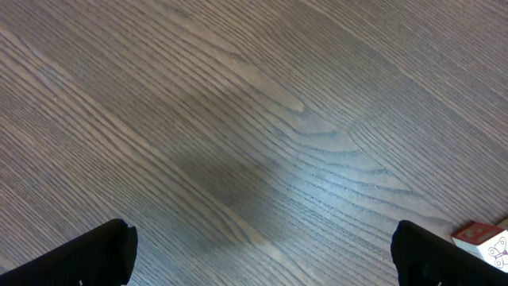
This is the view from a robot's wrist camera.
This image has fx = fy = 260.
> Which way should you move, and how far in each direction, so you point directly at the red-and-white cube located at [480, 238]? Give it in millimetres.
198 mm to the right; 101 mm down
> What's the approach distance from the fingertips to the red-and-white cube located at [480, 238]? Give it in millimetres.
94 mm
